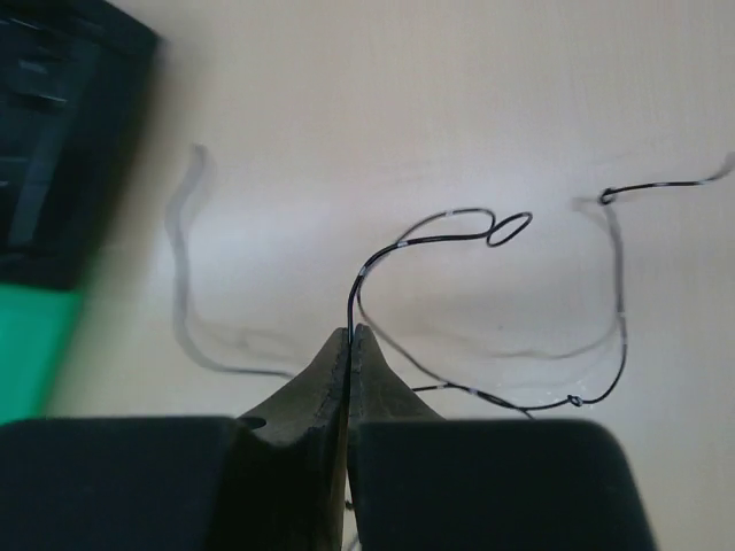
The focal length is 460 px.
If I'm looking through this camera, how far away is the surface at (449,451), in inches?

1.3

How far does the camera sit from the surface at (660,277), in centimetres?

21.2

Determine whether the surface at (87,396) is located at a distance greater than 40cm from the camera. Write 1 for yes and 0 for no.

0

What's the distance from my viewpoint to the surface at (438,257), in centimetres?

21.9

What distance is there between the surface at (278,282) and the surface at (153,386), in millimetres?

87

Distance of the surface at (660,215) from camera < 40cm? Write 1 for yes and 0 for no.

1

